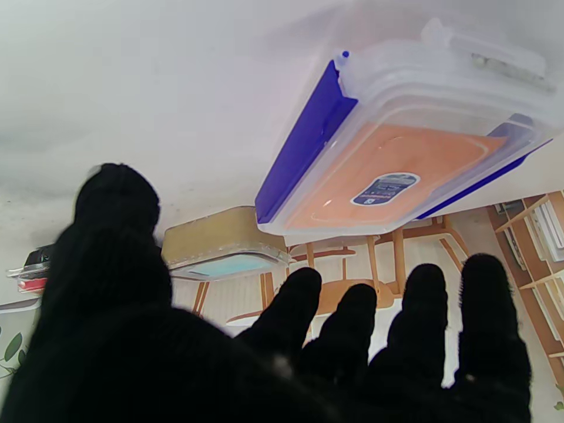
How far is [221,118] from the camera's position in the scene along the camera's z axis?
0.24 metres

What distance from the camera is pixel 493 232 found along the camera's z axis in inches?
23.35

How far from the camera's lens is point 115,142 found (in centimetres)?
25.8

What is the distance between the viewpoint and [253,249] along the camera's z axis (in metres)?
0.40

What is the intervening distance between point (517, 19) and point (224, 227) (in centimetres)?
34.3

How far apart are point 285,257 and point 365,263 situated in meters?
0.24

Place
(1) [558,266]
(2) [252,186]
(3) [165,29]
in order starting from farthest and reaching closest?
(1) [558,266], (2) [252,186], (3) [165,29]

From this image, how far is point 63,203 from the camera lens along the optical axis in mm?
337

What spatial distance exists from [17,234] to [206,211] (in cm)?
21.6

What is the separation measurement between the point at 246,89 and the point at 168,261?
0.28 m

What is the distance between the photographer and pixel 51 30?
6.79 inches

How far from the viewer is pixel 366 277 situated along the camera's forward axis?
613mm

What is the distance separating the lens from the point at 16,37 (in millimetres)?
174

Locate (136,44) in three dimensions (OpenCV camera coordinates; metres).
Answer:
(-0.080, -0.092, 0.182)

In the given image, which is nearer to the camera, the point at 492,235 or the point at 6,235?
the point at 6,235

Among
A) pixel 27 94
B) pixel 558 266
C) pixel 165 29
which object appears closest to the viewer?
pixel 165 29

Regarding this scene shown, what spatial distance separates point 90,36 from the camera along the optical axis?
0.579ft

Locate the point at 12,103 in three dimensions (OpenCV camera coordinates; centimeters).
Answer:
(-16.8, -6.8, 21.3)

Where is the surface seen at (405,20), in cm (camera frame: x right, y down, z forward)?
(7.2, -11.2, 18.0)

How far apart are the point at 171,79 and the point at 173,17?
0.04 meters

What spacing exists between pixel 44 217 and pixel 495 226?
0.71 metres

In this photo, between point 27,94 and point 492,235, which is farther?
point 492,235

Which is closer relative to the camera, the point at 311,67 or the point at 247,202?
the point at 311,67
